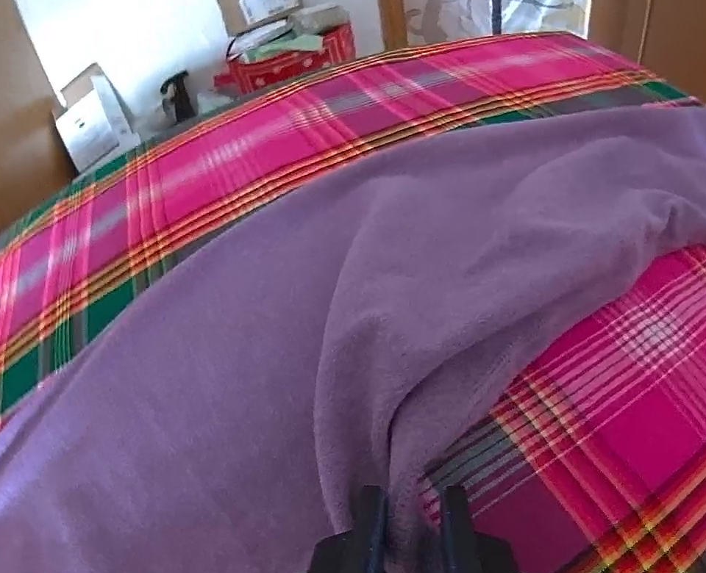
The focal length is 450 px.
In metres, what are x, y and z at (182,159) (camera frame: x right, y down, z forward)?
(-0.139, -0.107, 0.340)

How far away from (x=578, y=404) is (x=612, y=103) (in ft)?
0.917

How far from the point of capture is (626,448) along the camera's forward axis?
131 mm

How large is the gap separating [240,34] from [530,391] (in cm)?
114.2

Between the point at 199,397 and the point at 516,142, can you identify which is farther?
the point at 516,142

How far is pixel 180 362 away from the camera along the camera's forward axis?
182mm

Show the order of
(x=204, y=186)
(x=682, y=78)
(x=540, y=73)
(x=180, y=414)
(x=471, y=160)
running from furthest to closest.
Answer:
(x=682, y=78) → (x=540, y=73) → (x=204, y=186) → (x=471, y=160) → (x=180, y=414)

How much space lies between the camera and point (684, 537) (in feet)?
0.341

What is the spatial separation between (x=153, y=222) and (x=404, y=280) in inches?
7.61

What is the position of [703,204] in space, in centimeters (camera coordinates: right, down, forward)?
(18.8, -5.7, 19.5)

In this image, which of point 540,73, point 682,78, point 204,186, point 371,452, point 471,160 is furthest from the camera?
point 682,78

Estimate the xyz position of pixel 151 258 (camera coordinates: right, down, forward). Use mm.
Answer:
(-123, -22, 259)

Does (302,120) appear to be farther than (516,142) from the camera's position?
Yes

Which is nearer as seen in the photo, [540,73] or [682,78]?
[540,73]

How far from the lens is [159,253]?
26.0 cm

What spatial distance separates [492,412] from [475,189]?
120 mm

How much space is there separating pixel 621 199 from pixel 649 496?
0.479 feet

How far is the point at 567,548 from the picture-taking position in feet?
0.373

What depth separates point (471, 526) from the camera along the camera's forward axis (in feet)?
0.277

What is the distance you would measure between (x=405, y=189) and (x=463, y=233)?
0.147 feet

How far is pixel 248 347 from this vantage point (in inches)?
7.03

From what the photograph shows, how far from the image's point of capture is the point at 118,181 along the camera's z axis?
1.144 ft

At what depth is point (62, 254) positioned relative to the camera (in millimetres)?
299
